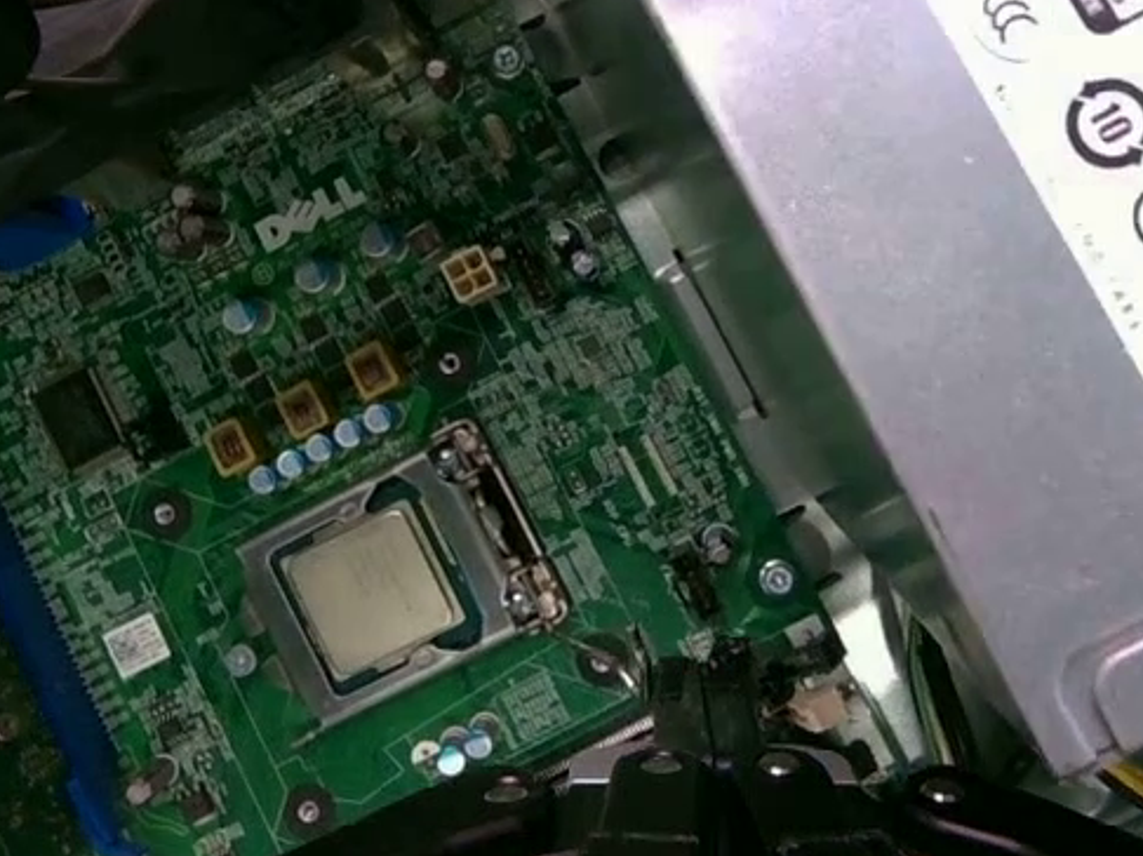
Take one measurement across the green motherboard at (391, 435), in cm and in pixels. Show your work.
Physical size ≈ 15.8 cm
Opposite edges: (49, 606), (659, 303)
Size in pixels = √((659 − 49)² + (606 − 303)²) = 681 px
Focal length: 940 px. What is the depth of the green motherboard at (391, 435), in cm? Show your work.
Depth = focal length × physical size / size in pixels = 940 × 15.8 / 681 = 21.8 cm
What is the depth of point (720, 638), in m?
0.206
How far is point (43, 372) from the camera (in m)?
0.217
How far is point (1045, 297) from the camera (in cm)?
6.9
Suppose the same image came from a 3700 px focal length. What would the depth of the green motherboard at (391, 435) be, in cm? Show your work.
Depth = focal length × physical size / size in pixels = 3700 × 15.8 / 681 = 85.8 cm
